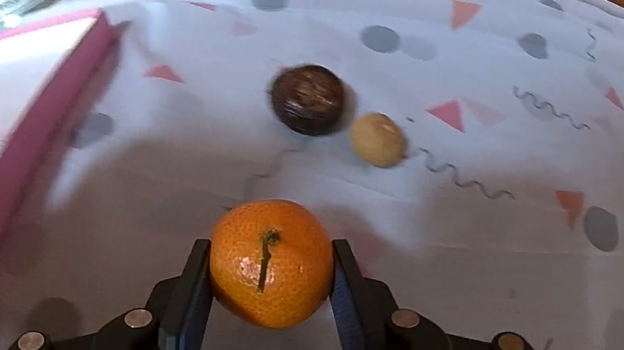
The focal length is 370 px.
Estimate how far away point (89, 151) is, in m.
0.190
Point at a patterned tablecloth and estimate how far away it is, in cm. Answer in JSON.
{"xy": [487, 70], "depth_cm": 22.9}
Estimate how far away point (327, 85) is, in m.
0.193
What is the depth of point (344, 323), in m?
0.087
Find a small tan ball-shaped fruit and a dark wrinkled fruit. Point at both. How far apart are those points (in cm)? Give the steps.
Small tan ball-shaped fruit: at (377, 139), depth: about 16.9 cm
Dark wrinkled fruit: at (308, 99), depth: about 18.7 cm
Difference in the image plane: about 3.7 cm
Depth difference = 18.7 - 16.9 = 1.8 cm
Distance = sqrt(difference in the image plane^2 + depth difference^2) = sqrt(3.7^2 + 1.8^2) = 4.1 cm
